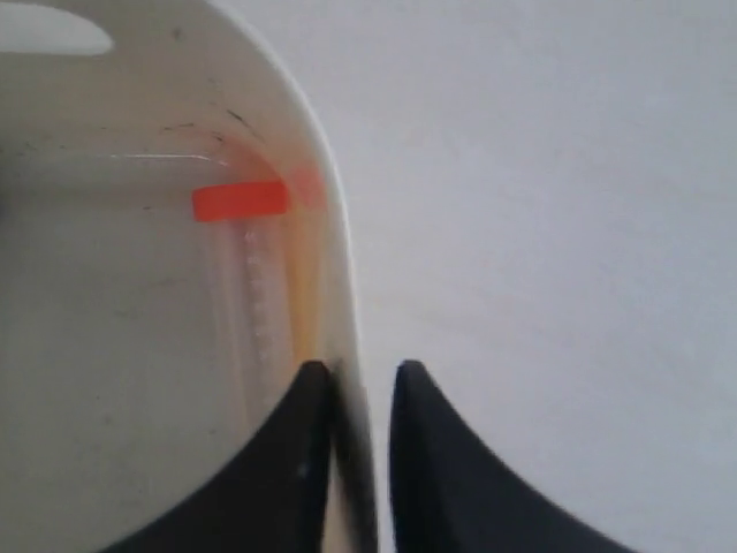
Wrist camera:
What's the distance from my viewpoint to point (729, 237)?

0.253 m

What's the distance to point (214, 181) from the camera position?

0.226 m

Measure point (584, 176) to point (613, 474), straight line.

0.130 m

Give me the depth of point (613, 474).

0.249 m

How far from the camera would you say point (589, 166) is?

0.248 m

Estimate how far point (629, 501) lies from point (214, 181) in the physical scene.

0.223 m

